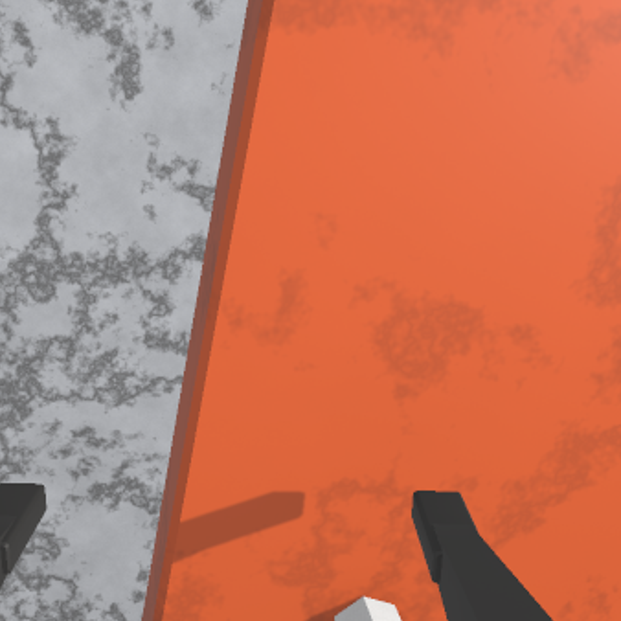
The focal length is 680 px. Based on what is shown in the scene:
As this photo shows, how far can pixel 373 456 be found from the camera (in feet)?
0.54

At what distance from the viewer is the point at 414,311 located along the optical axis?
154 millimetres

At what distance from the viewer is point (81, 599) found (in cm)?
101.6

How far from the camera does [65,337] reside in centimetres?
87.4

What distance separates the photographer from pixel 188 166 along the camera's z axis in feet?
2.73

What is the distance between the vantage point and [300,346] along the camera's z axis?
15.1 cm

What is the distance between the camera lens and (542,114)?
14.4 cm
